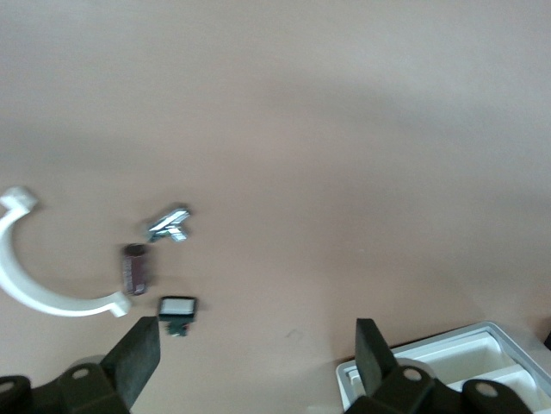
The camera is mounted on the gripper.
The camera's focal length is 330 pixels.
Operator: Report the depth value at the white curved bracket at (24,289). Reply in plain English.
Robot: 16.2 in.
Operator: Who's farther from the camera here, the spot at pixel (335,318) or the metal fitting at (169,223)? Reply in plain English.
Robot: The spot at pixel (335,318), I'd say.
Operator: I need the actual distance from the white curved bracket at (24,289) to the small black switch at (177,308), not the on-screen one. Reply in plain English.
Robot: approx 7.4 in
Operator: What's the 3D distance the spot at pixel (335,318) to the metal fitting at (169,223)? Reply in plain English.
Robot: ~11.6 in
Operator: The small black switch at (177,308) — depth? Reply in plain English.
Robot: 17.6 in from the camera.
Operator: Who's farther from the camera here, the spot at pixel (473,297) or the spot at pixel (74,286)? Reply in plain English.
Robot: The spot at pixel (473,297) is the farther one.
